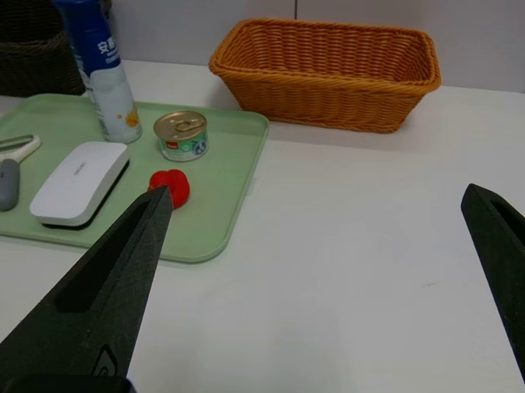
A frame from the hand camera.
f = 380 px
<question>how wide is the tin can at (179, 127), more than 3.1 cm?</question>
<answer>yes</answer>
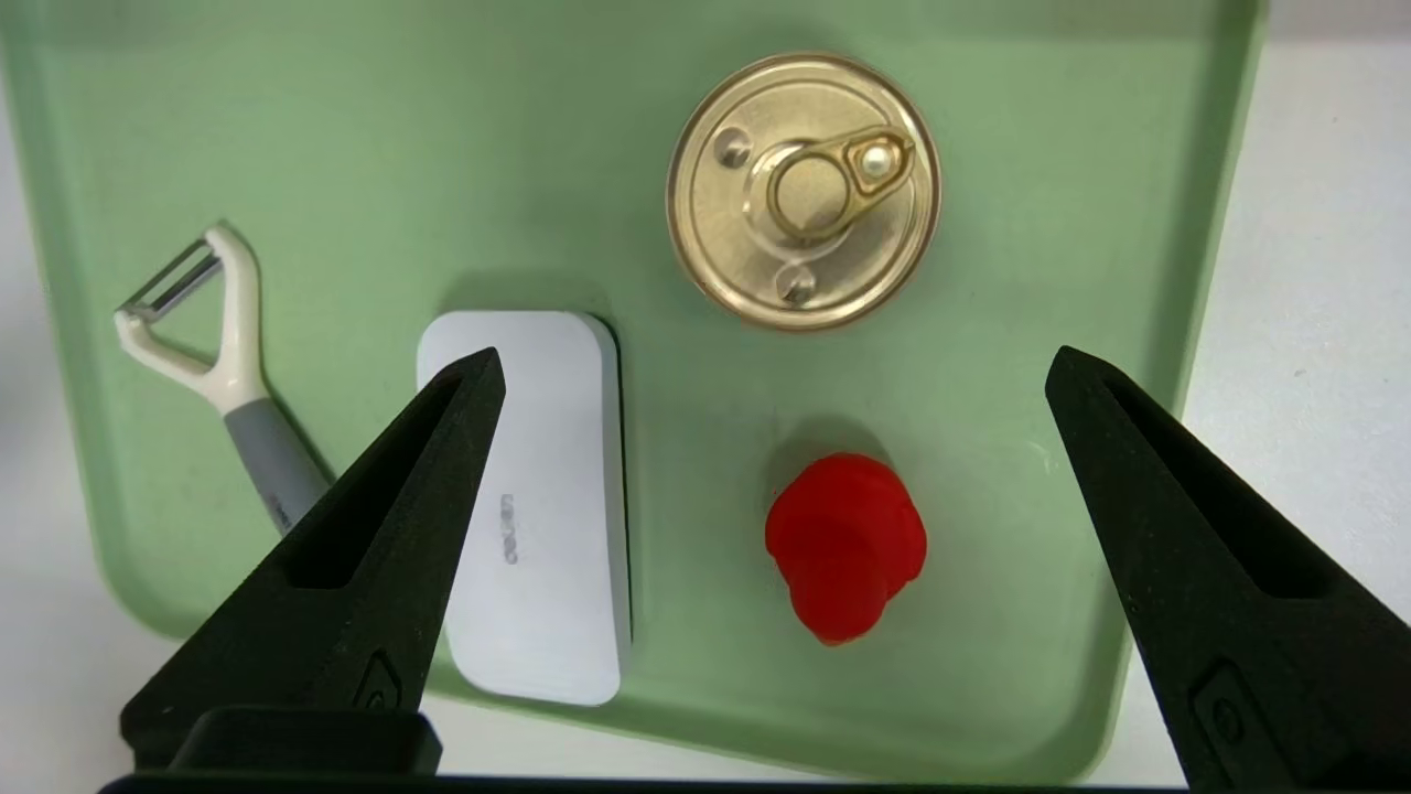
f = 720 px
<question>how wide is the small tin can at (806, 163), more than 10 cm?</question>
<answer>no</answer>
